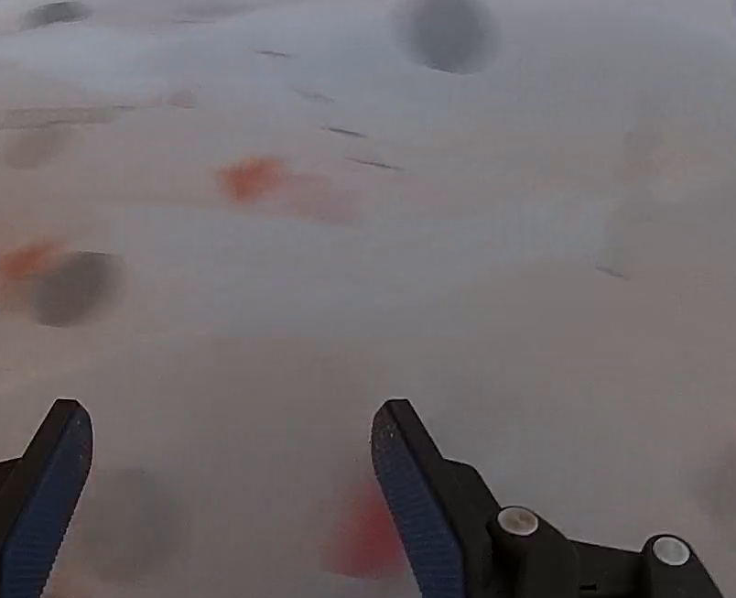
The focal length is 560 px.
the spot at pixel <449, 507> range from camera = 8.5 centimetres
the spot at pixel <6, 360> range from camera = 14.1 centimetres
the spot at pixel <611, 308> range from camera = 15.2 centimetres
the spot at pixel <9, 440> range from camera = 12.8 centimetres
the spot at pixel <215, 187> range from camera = 17.9 centimetres
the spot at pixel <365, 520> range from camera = 12.2 centimetres
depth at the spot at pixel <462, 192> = 17.4 centimetres
